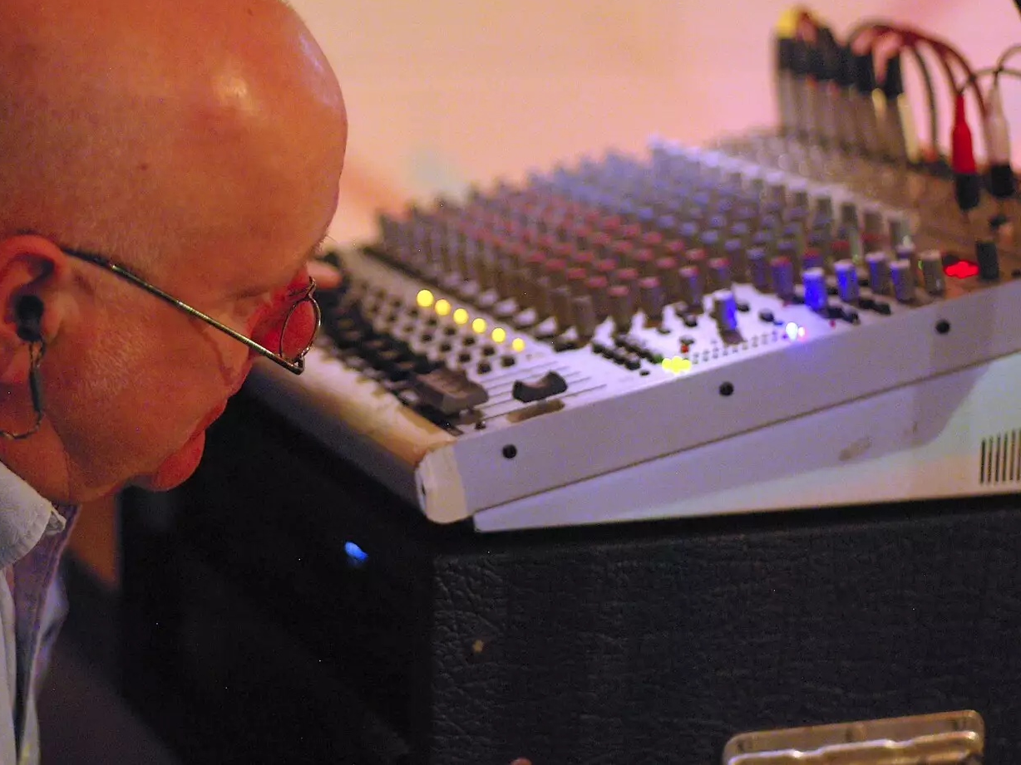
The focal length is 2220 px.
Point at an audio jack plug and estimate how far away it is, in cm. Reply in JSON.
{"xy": [964, 160], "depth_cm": 97.5}
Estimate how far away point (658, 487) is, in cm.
86.7
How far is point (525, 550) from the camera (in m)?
0.857
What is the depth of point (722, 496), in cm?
87.7
